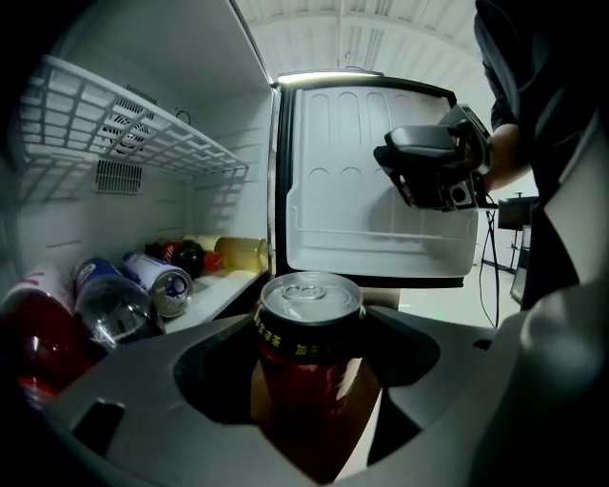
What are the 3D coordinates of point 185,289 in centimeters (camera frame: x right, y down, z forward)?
(-13.9, 5.5, 13.2)

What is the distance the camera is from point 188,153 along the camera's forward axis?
17.7 centimetres

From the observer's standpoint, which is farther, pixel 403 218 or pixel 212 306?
pixel 403 218

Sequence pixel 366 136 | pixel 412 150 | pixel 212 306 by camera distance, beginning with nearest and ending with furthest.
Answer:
pixel 412 150 < pixel 212 306 < pixel 366 136

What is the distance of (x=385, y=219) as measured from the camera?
10.18 inches

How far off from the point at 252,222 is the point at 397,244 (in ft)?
0.980

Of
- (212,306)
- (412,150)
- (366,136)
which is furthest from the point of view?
(366,136)

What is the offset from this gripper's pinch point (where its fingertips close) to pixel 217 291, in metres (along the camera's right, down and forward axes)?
(-0.130, 0.014, 0.063)

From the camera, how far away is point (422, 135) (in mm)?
98

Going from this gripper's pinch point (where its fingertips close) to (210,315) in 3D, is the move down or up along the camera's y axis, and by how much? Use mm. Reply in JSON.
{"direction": "down", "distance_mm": 27}

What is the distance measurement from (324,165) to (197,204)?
0.996 feet

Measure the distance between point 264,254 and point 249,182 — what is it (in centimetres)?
15.5

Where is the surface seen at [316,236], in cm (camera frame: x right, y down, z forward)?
(1.9, -1.2, 28.0)

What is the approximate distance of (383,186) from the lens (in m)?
0.248

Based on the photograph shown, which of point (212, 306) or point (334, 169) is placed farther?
point (334, 169)

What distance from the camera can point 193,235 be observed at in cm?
24.7

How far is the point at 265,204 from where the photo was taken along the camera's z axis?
0.280 meters

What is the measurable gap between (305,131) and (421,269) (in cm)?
37.4

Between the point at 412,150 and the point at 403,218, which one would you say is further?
the point at 403,218

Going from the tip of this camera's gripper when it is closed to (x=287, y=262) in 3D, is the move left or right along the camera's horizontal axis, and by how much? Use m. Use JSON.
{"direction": "left", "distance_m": 0.039}

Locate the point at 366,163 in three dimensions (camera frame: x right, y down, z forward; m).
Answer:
(0.116, -0.153, 0.245)

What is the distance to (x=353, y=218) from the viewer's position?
0.269m

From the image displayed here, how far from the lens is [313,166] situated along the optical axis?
0.263m

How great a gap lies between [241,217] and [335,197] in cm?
19.8

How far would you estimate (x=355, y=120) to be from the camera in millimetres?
233

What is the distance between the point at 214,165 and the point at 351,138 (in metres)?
0.287

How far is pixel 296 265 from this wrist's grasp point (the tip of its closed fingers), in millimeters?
132
